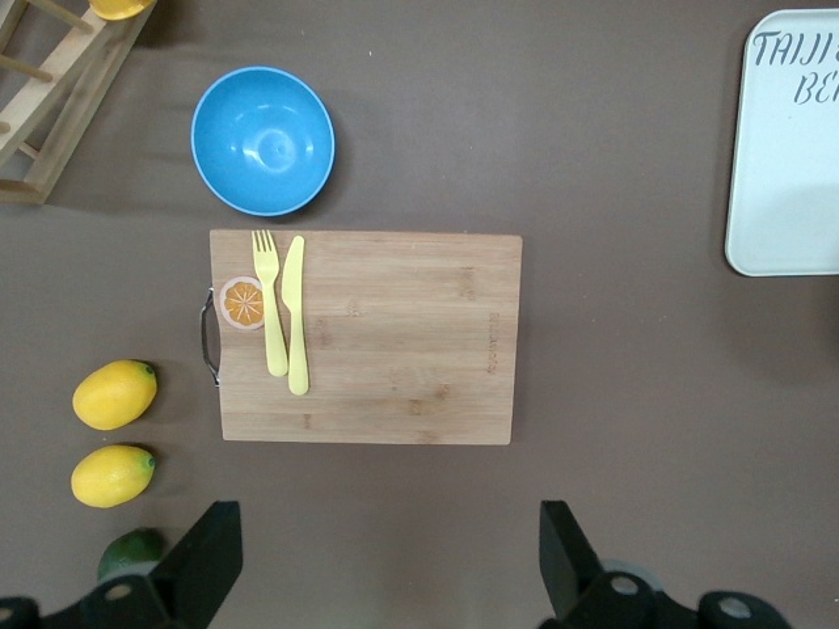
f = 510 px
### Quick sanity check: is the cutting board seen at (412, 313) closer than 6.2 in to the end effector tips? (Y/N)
N

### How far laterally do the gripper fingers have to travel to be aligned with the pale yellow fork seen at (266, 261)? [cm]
15.6 left

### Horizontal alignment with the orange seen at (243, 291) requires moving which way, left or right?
left

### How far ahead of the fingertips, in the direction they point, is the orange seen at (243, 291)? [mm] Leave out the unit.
385

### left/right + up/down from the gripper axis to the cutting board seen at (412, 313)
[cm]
0.3 left, then 3.5 up

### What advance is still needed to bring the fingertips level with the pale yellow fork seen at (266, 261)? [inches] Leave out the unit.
14.9

